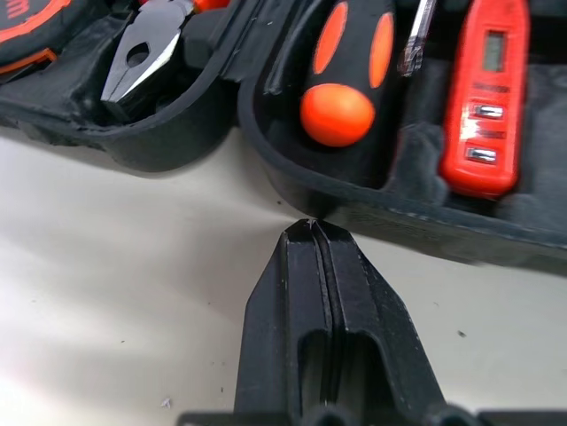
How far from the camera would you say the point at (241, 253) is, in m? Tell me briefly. Approximately 0.103 m.
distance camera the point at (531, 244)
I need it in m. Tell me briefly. The camera is 0.070 m from the point at (531, 244).
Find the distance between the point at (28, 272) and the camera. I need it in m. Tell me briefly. It's about 0.110 m away.
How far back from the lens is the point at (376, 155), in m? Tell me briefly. Close to 0.103 m.
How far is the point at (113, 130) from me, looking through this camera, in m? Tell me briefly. The depth is 0.095 m.
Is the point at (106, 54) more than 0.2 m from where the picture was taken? no
